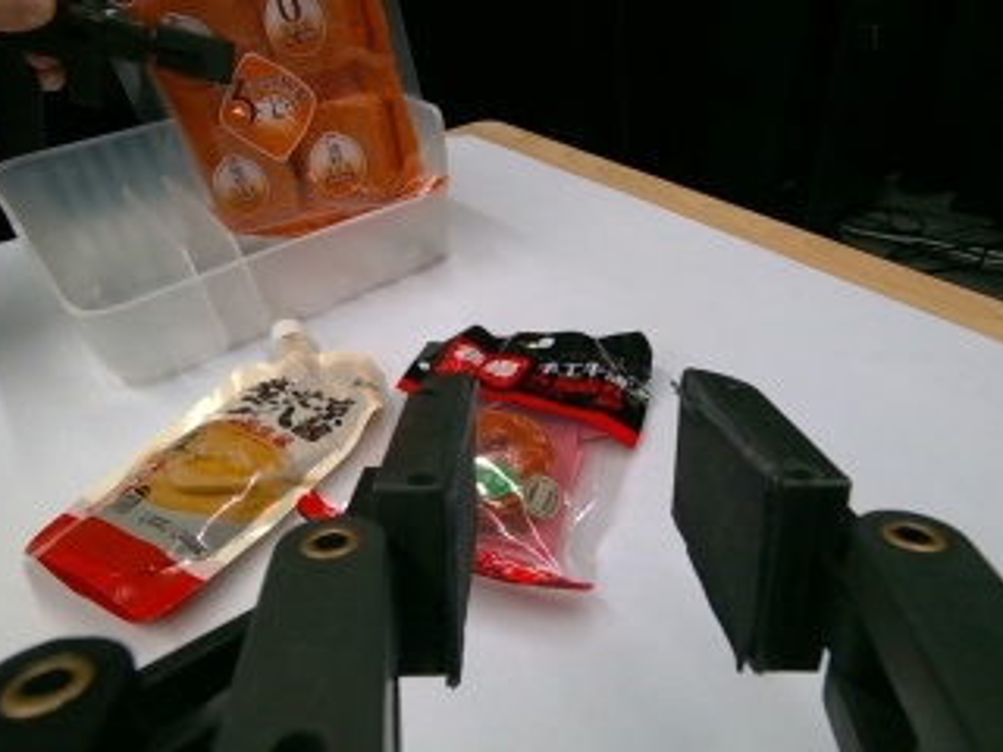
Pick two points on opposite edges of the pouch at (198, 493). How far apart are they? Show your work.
Actual size ≈ 15.9 cm
Opposite edges: (82, 595), (358, 354)
Apparent size = √((358 − 82)² + (595 − 354)²) = 366 px
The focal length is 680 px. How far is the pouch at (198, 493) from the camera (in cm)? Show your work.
Depth = focal length × actual size / apparent size = 680 × 15.9 / 366 = 29.5 cm
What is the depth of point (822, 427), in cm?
30.0
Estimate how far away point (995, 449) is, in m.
0.28
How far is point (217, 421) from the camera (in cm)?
31.2
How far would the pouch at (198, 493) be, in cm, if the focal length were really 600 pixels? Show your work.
Depth = focal length × actual size / apparent size = 600 × 15.9 / 366 = 26.1 cm
